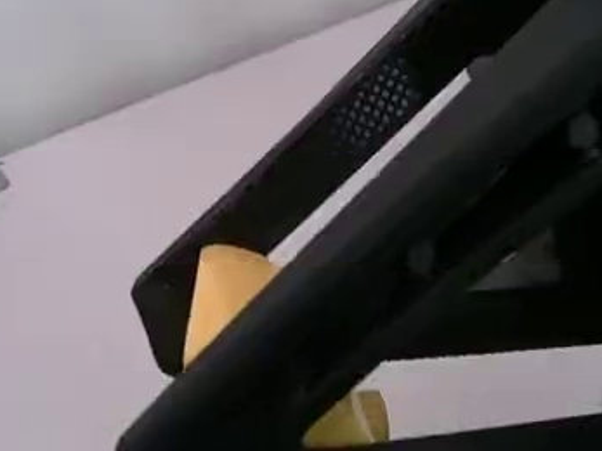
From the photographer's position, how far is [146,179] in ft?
1.336

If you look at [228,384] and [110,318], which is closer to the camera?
[228,384]

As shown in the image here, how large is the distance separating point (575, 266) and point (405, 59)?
4.3 cm

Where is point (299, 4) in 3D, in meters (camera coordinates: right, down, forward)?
(-0.002, -0.176, 0.537)

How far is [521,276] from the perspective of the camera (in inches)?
4.23

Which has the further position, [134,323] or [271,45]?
[271,45]

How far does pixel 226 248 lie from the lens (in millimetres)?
97

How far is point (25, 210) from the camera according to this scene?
0.385m

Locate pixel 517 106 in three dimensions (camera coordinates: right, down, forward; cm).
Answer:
(1.5, -0.9, 4.9)

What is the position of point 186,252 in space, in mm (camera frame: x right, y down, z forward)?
(-16, 4, 97)

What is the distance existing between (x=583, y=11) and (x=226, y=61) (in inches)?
19.28

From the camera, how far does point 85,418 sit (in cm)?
28.8

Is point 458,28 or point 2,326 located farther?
point 2,326

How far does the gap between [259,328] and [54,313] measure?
298mm

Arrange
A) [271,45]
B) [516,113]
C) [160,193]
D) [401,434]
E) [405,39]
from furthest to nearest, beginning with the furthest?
[271,45] → [160,193] → [401,434] → [405,39] → [516,113]

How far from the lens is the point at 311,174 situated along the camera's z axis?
9.8 cm

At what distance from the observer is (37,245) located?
36.4cm

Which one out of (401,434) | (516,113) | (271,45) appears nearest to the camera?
(516,113)

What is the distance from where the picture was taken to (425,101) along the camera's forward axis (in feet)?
0.325

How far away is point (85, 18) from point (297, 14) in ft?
0.589

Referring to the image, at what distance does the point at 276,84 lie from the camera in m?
0.489

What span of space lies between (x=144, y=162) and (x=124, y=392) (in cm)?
16.7

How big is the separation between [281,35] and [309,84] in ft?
0.249
